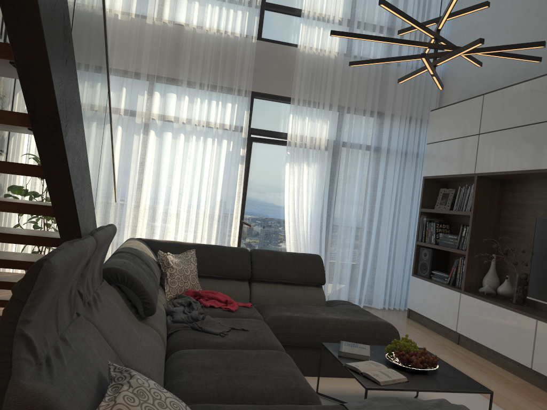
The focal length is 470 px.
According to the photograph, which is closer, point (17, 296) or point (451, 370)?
point (17, 296)

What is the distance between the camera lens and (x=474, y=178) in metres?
4.95

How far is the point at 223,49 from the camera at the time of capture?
5.43 meters

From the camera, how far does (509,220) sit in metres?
4.59

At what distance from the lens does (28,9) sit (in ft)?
4.15

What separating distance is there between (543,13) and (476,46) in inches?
114

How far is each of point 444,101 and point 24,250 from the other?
17.1 feet

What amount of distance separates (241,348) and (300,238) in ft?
10.2

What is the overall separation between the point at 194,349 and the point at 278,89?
3.96m

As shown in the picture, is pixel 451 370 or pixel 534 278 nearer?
pixel 451 370

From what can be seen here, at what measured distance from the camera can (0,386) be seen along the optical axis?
106cm

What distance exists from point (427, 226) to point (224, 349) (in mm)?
3645

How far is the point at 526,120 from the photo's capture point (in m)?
4.04

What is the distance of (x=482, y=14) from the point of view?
5.42 m

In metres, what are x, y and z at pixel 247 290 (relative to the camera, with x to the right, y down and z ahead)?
(-0.21, 0.69, 3.83)

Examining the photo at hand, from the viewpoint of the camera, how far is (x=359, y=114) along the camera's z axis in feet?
19.0

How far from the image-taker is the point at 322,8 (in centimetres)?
567

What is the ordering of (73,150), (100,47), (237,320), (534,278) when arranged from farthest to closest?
(534,278), (237,320), (100,47), (73,150)

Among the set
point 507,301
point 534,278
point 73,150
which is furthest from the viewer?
point 507,301

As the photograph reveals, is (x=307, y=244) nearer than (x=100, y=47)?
No

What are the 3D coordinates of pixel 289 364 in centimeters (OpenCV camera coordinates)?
(8, 76, 226)

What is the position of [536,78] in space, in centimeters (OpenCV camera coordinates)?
(221, -106, 398)

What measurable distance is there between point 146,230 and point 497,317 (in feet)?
11.9
